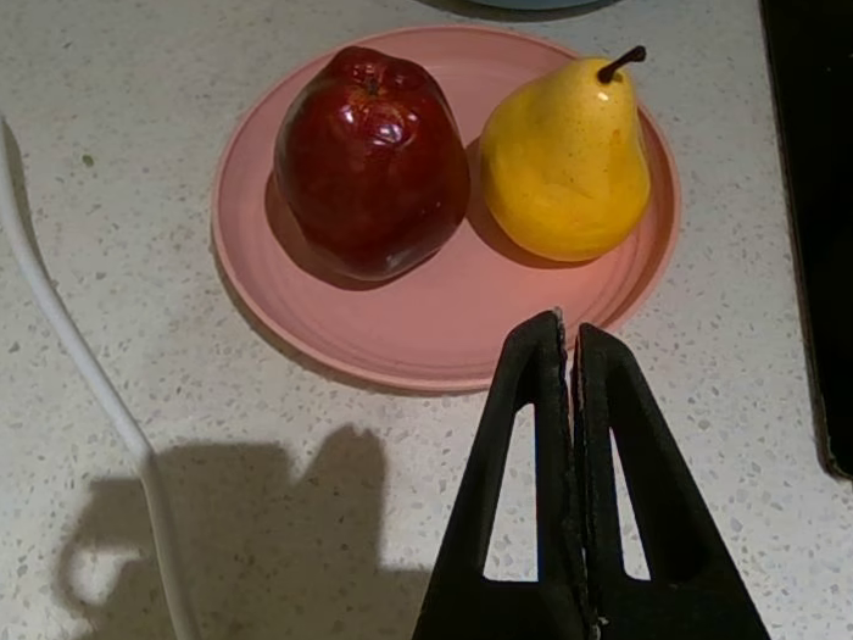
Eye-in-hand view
depth of the pink plate at (x=407, y=333)	0.32 metres.
the red apple at (x=368, y=150) z distance from camera	0.27 metres.
gripper opening for the red apple at (x=368, y=150)	0.07 metres.
camera depth of the yellow pear at (x=563, y=165)	0.29 metres.
width of the yellow pear at (x=563, y=165) in scene	0.06 metres.
